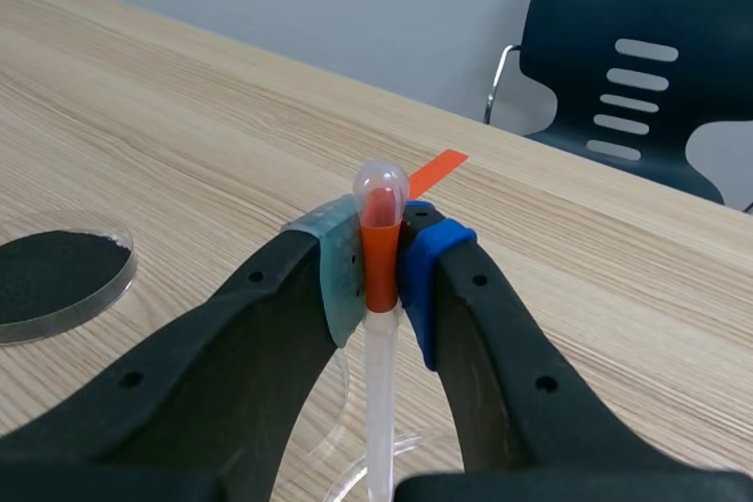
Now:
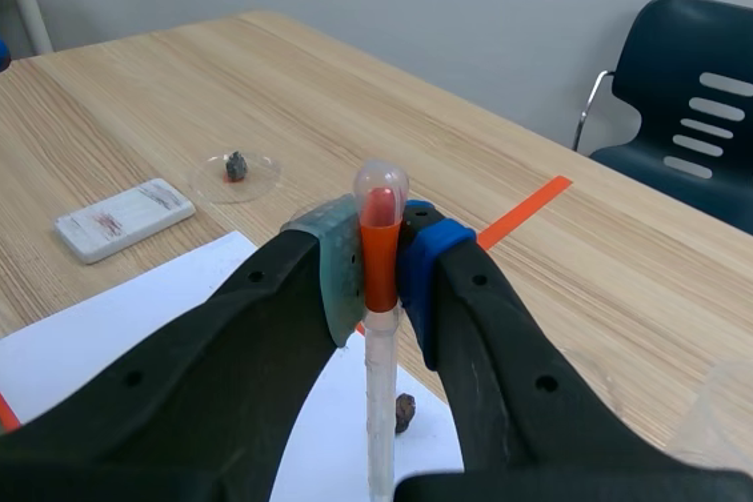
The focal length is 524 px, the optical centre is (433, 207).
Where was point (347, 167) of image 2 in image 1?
[116, 160]
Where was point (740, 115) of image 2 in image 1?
[663, 84]
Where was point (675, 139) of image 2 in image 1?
[596, 119]
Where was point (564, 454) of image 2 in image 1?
on the gripper
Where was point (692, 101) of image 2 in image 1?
[610, 73]
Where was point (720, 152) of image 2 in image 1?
[646, 129]
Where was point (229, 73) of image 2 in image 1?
out of view
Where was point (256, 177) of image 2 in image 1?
out of view
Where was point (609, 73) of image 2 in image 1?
[515, 48]
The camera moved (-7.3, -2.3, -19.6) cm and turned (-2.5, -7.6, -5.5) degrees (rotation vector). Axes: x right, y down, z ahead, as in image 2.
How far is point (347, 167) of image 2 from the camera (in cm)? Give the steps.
Same point in image 1: (116, 160)
Lens distortion: small
Without the rotation = (116, 160) rotated by (2.5, 7.6, 5.5) degrees = (209, 116)
Shift in x = 209 - 347 = -138 px
Pixels from centre = 209 - 433 = -224 px
Depth = (focal length × move right - pixels from centre × move ahead) / shift = (524 × (-7.3) - (-224) × (-19.6)) / (-138) = (-3825.2 - 4390.4) / (-138) = -8215.6 / (-138) = 59.5 cm
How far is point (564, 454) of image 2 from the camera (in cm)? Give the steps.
Same point in image 1: it moves with the camera, so can't triangulate
Depth by eye ≈ 5.6 cm
